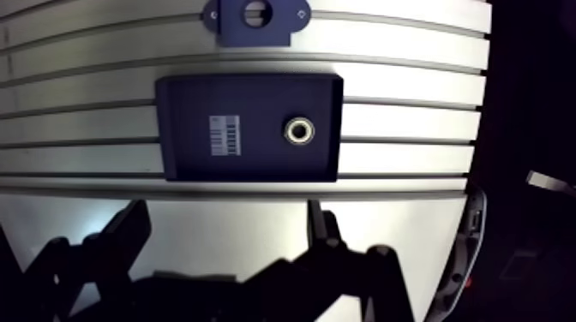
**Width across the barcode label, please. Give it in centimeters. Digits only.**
3.6

